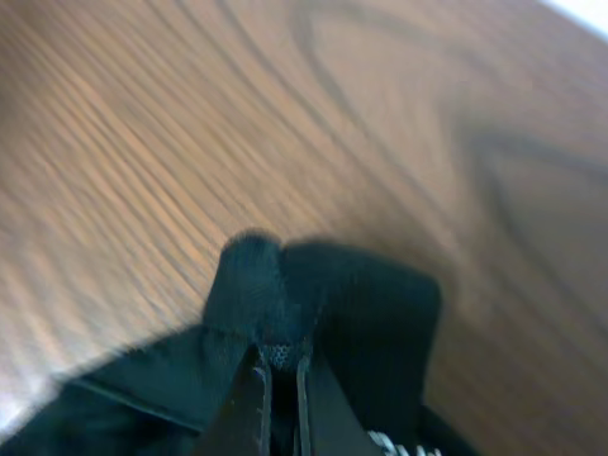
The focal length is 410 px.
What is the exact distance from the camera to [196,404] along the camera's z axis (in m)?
0.13

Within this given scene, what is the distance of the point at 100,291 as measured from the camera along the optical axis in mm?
160

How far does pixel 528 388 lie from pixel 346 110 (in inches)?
5.39

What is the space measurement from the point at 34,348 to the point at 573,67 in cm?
27.4

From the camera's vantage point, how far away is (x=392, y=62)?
0.20 m

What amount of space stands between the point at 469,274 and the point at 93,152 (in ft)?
0.56

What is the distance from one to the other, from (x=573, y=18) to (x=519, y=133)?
8.1cm

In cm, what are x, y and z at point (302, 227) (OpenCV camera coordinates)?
(-0.1, 0.0, 17.4)

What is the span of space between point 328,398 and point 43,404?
0.13 meters

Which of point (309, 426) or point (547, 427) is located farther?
point (547, 427)

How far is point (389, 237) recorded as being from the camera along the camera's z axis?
174mm

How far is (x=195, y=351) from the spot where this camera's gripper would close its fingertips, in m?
0.06

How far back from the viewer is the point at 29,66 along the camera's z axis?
0.20 meters

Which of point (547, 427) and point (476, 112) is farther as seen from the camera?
point (476, 112)

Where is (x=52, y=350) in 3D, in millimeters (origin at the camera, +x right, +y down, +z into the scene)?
(-96, 47, 152)

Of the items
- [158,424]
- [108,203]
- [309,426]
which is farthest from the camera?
[108,203]

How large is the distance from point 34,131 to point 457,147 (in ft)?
0.64

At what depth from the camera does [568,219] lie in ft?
0.59

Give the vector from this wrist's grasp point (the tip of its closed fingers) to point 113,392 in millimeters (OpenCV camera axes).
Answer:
(-62, 23, 45)

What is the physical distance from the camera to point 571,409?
15.5 centimetres

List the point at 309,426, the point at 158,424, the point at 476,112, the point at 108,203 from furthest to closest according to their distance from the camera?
the point at 476,112
the point at 108,203
the point at 158,424
the point at 309,426

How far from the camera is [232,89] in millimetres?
195

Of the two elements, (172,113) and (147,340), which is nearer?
(147,340)

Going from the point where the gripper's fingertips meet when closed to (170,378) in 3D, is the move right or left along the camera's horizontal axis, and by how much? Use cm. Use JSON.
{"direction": "left", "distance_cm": 4.1}

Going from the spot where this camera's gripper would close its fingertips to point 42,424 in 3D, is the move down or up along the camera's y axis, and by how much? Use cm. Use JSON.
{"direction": "down", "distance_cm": 3.6}

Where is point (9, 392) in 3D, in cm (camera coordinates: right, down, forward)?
(-10.9, 6.1, 14.6)

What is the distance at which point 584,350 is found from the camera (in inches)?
6.41
